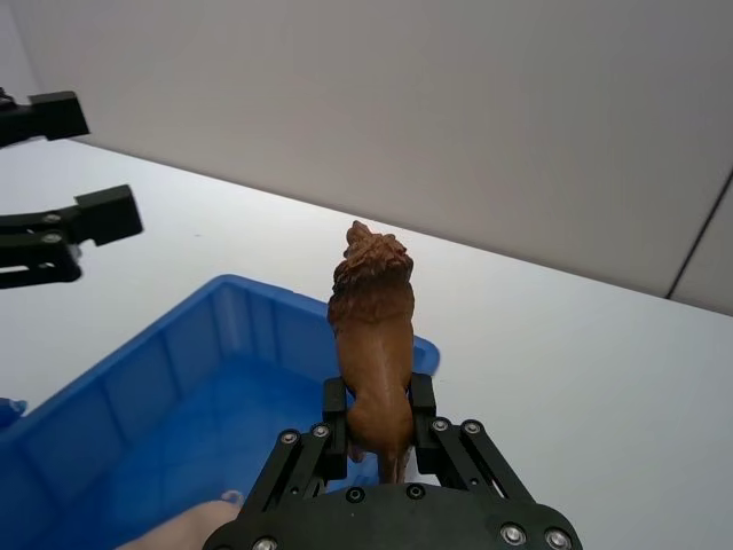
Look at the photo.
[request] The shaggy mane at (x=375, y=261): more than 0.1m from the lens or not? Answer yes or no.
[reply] yes
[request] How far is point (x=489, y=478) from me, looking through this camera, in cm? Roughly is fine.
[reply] around 13cm
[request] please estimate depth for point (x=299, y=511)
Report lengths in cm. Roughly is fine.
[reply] around 11cm
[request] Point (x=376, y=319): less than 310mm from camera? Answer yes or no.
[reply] yes
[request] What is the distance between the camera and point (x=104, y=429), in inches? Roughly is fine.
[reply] around 11in
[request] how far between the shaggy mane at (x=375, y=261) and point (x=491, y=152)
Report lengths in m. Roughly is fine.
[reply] around 0.35m
